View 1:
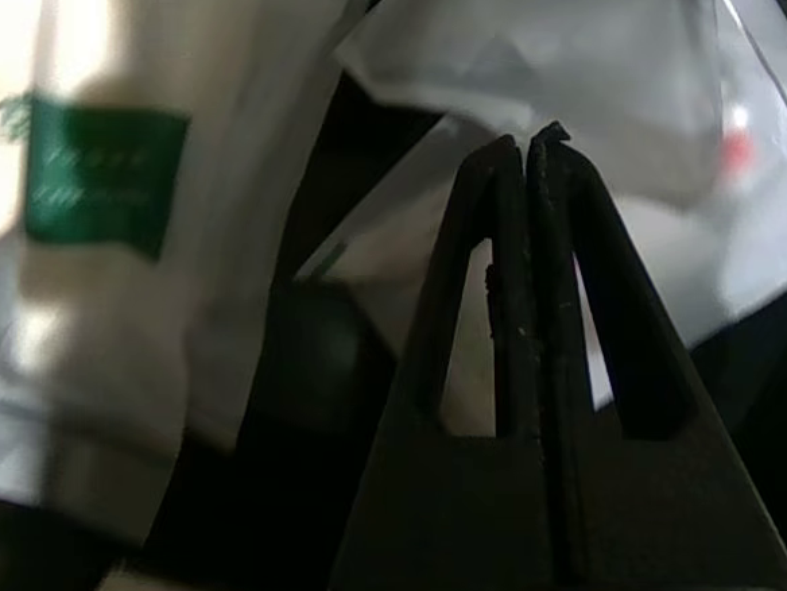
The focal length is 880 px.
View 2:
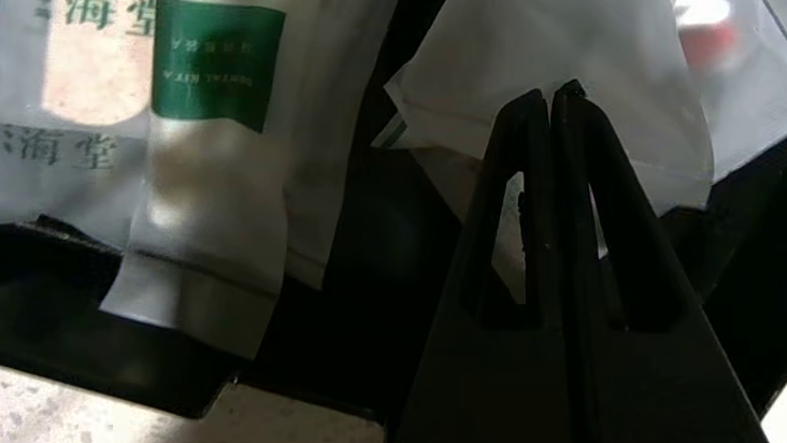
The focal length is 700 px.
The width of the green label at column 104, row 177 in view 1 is 2.4 cm.
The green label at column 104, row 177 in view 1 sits 15.0 cm from the camera.
